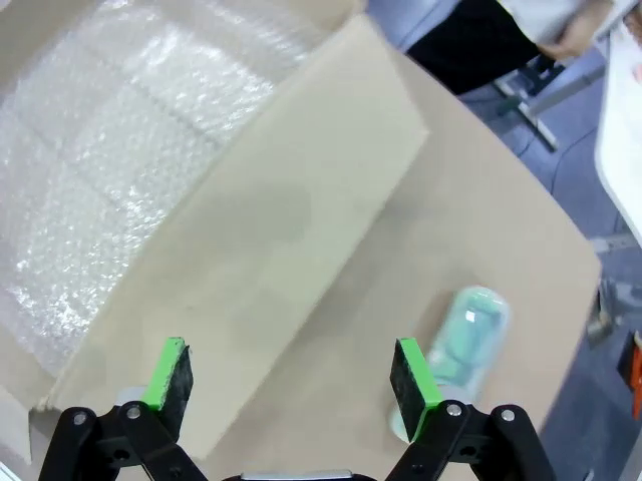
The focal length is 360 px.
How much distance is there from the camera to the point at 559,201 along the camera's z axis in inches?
60.52

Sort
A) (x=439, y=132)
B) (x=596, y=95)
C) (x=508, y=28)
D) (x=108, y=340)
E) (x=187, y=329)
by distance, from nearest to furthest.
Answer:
(x=108, y=340), (x=187, y=329), (x=439, y=132), (x=508, y=28), (x=596, y=95)

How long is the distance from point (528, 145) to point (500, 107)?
0.234m

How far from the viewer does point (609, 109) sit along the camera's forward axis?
485mm

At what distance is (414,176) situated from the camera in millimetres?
336

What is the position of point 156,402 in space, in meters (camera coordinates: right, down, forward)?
(-0.048, 0.046, 0.092)

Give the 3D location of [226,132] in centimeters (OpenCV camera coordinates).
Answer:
(-7.9, -9.5, 28.4)

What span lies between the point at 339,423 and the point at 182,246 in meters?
0.208

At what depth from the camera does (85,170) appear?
257 millimetres

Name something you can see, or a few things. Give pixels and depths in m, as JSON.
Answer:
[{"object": "mint green case", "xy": [466, 341], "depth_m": 0.309}]

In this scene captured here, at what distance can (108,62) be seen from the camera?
0.879 ft

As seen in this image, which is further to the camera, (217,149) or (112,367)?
(217,149)

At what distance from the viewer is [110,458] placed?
7.9 centimetres

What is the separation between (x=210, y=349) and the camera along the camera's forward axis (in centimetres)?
22.3

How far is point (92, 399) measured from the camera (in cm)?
17.3

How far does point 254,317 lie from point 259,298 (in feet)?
0.047

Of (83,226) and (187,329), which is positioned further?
(83,226)

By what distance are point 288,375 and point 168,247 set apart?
15.6 cm
